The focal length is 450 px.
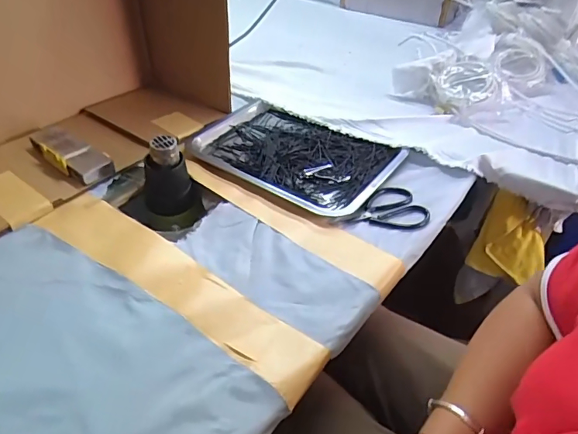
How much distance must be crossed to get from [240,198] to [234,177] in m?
0.04

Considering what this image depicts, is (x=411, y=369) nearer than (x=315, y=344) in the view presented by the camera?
No

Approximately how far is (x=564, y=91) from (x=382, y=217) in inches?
21.08

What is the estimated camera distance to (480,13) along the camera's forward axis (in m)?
0.93

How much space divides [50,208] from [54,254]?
0.294 ft

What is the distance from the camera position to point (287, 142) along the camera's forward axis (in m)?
0.71

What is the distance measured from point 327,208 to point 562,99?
548 millimetres

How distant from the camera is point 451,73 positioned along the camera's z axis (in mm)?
785

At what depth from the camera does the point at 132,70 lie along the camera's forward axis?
88.2cm

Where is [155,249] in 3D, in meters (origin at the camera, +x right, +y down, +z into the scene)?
(-0.161, 0.040, 0.549)

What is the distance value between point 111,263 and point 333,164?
0.34m

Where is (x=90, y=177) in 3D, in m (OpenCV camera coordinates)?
(-0.278, -0.056, 0.635)

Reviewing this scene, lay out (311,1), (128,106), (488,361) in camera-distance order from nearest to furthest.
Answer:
(488,361)
(128,106)
(311,1)

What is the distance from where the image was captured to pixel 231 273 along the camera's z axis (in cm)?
52.4

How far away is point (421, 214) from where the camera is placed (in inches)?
23.96

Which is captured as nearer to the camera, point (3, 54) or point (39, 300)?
point (39, 300)

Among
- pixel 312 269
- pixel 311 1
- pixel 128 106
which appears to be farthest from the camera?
pixel 311 1

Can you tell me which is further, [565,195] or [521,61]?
[521,61]

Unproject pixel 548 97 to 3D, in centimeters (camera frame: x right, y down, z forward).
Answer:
(48.8, -22.5, 85.3)

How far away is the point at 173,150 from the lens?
0.60 metres

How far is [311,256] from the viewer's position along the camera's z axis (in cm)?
55.1

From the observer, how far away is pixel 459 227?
0.85 metres

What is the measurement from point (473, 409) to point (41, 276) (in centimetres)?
47.0
